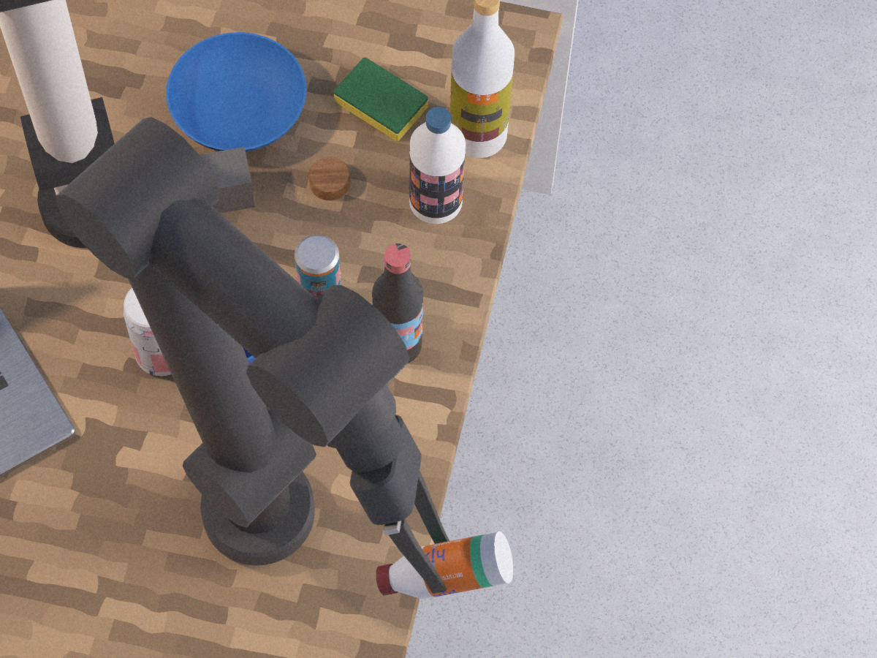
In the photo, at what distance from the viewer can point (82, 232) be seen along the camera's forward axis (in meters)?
1.821

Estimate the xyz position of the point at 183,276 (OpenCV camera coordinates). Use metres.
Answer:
(-0.229, -0.047, 1.790)

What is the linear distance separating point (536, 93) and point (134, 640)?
88.6 cm

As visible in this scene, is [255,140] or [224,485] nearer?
[224,485]

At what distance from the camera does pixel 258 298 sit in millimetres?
1779

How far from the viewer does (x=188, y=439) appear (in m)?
2.406

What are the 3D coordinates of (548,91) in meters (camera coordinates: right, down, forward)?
(0.165, -0.355, 2.995)

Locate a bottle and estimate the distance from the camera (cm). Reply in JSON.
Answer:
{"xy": [482, 82], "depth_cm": 242.6}

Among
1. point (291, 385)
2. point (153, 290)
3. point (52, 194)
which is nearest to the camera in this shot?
point (291, 385)

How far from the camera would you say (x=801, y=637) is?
9.650 feet

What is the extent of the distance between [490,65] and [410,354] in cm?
36.2

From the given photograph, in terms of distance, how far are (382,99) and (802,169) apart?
97.0 cm

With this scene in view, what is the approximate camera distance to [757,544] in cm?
300.4

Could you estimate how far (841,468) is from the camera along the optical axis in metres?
3.060

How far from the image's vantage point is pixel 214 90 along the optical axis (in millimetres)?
2619

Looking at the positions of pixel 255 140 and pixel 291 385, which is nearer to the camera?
pixel 291 385

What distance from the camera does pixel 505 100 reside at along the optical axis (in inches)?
97.99

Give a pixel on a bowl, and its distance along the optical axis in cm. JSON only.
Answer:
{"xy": [236, 91], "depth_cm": 261.9}

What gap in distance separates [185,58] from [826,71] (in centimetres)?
126.2
